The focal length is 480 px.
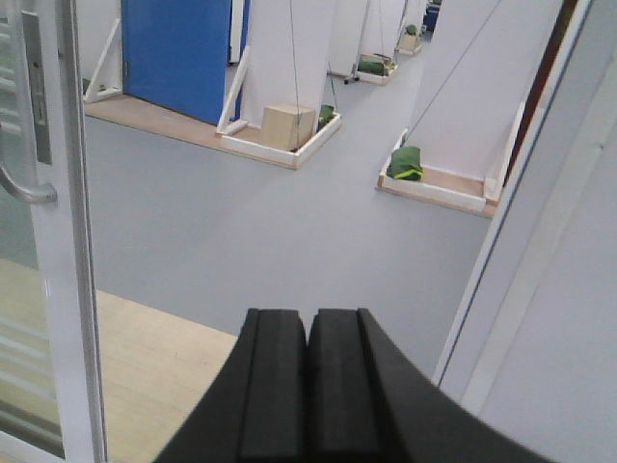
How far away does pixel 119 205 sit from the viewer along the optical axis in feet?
7.388

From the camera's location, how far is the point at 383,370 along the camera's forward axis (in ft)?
0.282

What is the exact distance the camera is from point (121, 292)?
170.7 centimetres

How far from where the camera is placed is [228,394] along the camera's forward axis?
81 mm

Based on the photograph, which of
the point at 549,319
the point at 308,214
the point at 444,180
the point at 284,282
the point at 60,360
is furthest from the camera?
the point at 444,180

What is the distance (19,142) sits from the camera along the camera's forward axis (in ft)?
2.333

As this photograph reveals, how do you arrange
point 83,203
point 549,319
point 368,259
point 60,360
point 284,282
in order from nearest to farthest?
point 549,319
point 83,203
point 60,360
point 284,282
point 368,259

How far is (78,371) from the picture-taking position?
89.3 centimetres

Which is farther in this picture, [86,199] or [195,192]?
[195,192]

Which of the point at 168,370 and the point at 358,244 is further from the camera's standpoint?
the point at 358,244

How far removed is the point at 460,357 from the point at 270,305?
1216 millimetres

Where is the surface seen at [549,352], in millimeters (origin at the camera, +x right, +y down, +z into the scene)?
(292, 170, 590)

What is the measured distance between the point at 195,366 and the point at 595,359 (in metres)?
1.138

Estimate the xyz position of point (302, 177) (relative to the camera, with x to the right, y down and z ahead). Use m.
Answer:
(-0.042, -0.218, 2.879)

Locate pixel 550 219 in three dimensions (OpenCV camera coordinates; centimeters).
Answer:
(26.1, 0.7, 52.3)

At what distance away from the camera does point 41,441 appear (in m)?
1.050

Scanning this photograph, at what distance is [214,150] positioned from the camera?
3.032 meters

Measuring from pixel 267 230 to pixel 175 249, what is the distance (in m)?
0.442

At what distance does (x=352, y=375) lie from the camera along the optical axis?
8.9 cm

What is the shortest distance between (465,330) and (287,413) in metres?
0.576

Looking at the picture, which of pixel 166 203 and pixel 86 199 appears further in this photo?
pixel 166 203

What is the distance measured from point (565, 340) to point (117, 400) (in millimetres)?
1157

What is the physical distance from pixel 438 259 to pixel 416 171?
2.395 ft
